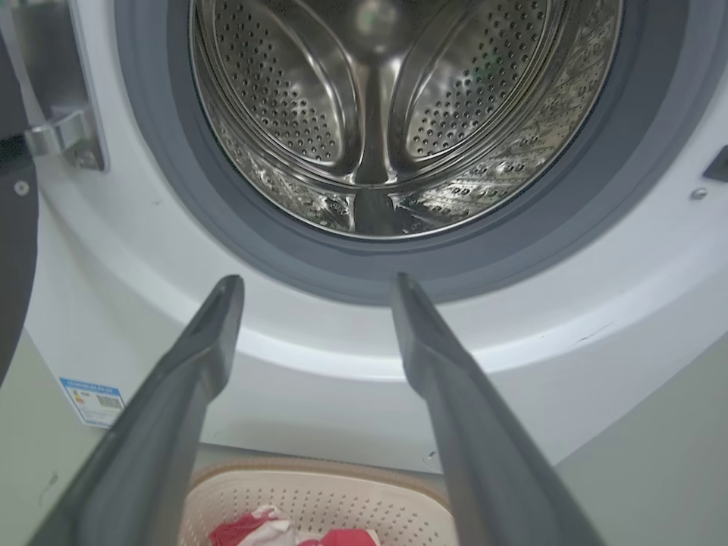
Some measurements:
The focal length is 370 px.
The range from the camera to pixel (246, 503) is 0.406 metres.
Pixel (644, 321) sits 0.316 metres from the camera.
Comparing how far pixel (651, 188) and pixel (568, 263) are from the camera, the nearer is pixel (651, 188).
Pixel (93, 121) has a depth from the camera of 0.217 metres.
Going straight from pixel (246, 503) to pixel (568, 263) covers 0.404 metres.
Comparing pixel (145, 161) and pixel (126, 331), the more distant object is pixel (126, 331).
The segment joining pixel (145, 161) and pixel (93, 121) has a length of 0.038 metres.
